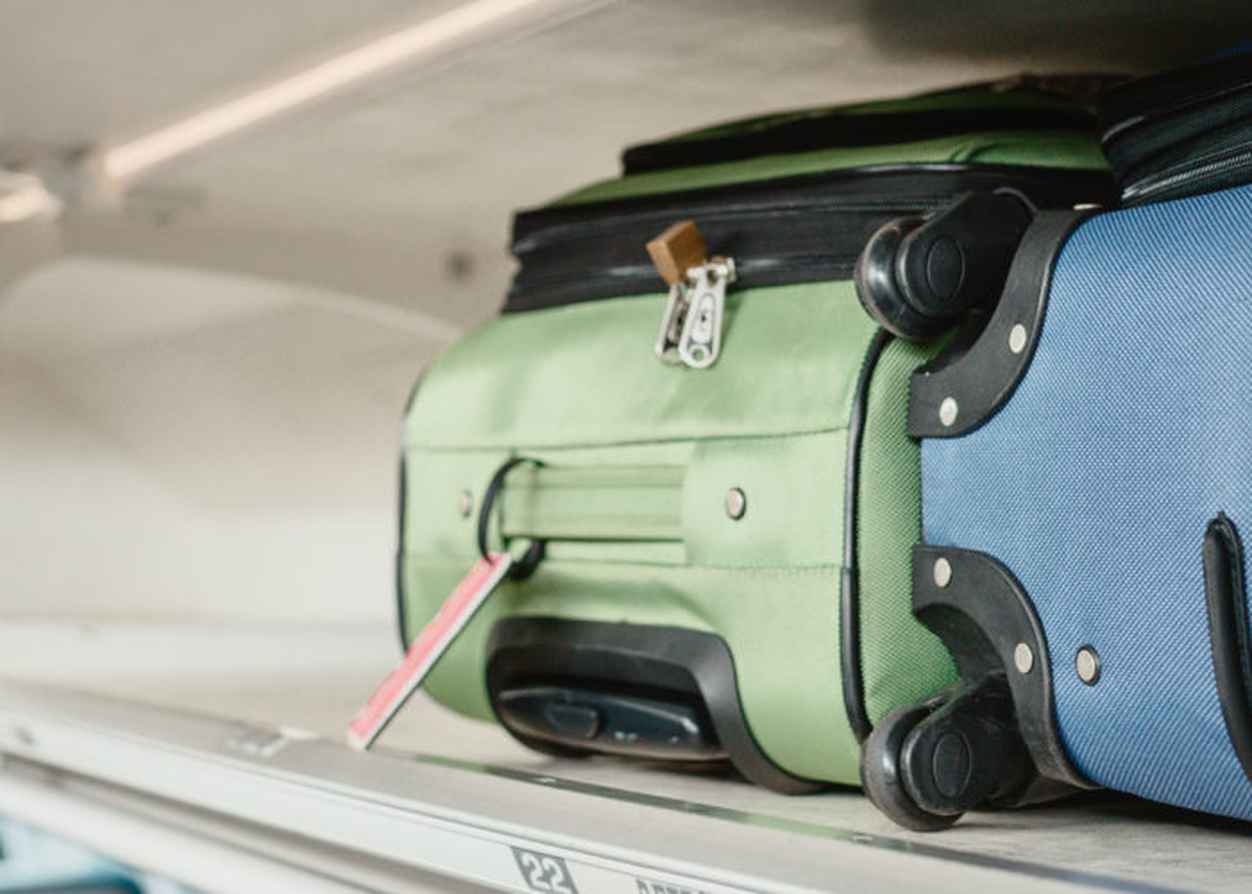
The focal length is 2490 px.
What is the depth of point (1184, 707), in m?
1.16
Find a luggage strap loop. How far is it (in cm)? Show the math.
Pixel: (485, 521)
Edge pixels: (498, 469), (519, 580)
Span in pixels = √((519 - 498)² + (580 - 469)²) = 113 px
Real span ≈ 7.0 cm
Depth = focal length × real span / span in pixels = 2490 × 7.0 / 113 = 154.2 cm
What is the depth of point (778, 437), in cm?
135.0
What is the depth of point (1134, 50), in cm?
164.9
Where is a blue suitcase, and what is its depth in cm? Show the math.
Pixel: (1090, 517)
Edge pixels: (1041, 796), (1149, 179)
Span in pixels = √((1149 - 1041)² + (796 - 179)²) = 626 px
Real span ≈ 30.2 cm
Depth = focal length × real span / span in pixels = 2490 × 30.2 / 626 = 120.1 cm
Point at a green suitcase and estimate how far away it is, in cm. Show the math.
Pixel: (709, 440)
Edge pixels: (537, 746), (918, 97)
Span in pixels = √((918 - 537)² + (746 - 97)²) = 753 px
Real span ≈ 43.2 cm
Depth = focal length × real span / span in pixels = 2490 × 43.2 / 753 = 142.9 cm
